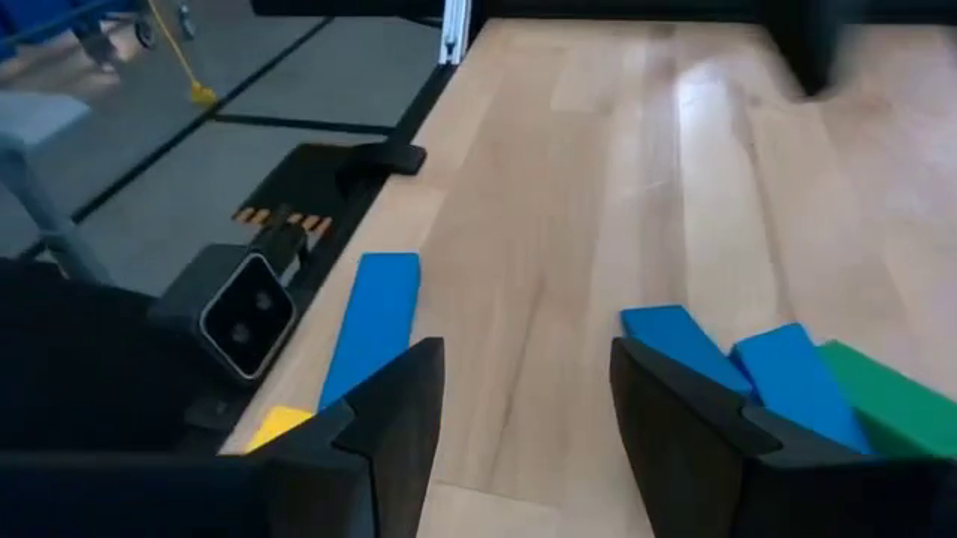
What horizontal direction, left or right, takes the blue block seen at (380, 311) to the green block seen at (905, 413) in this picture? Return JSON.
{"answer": "right"}

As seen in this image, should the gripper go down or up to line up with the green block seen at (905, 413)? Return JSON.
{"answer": "down"}

